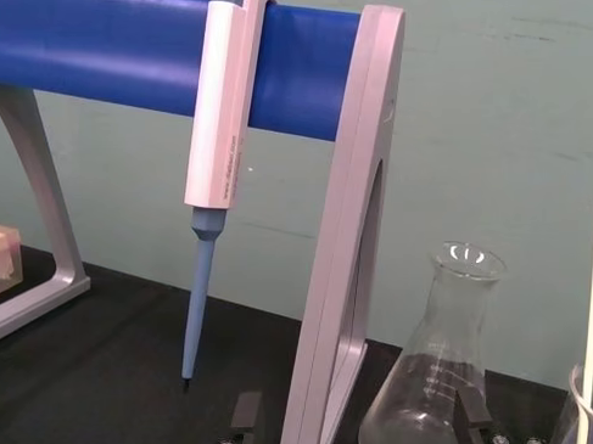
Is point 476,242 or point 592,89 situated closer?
point 592,89

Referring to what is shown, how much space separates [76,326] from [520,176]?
0.519 meters

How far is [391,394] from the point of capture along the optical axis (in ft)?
0.929

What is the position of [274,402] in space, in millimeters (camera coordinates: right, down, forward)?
(-16, 135, 356)

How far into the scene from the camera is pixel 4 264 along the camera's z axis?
465 millimetres

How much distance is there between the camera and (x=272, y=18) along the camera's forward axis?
10.36 inches

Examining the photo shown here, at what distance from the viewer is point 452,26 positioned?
56.5 centimetres

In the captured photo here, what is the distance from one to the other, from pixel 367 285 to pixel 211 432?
15.4 cm

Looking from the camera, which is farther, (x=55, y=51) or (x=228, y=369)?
(x=228, y=369)

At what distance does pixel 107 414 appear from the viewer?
33.5 cm

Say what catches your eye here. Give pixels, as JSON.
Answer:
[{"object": "glass flask", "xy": [429, 425]}]

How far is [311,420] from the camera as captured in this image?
265mm

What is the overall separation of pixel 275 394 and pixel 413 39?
1.473ft

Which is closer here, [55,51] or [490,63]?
[55,51]

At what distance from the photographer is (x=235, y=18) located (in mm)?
239

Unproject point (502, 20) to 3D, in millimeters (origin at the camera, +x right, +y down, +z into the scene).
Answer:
(237, -234, 543)

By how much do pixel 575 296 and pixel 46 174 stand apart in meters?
0.618

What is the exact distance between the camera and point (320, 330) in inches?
10.23
